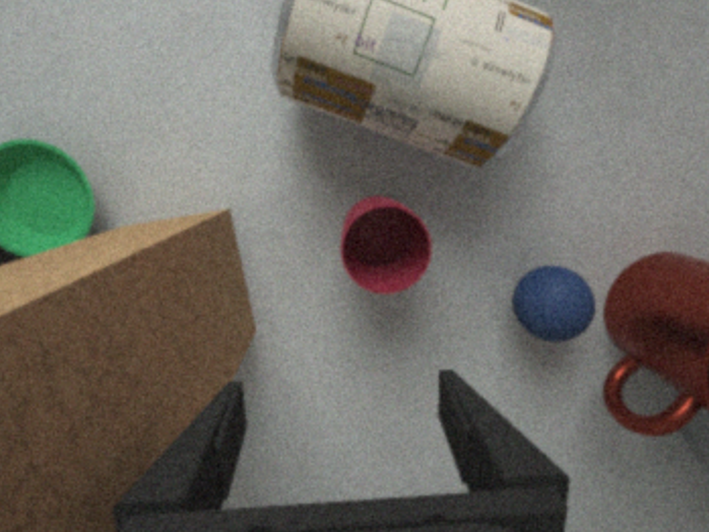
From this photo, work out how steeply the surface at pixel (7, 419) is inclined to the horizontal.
90 degrees
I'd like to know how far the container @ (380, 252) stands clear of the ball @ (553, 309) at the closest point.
6.3 centimetres
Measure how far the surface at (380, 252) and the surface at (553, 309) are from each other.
9.7 centimetres
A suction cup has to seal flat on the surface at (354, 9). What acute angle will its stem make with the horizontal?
90 degrees
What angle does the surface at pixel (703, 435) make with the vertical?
0 degrees
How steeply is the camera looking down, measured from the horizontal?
75 degrees
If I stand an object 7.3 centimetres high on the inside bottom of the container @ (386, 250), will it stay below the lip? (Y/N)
N
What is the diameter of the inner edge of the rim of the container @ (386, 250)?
4.1 centimetres
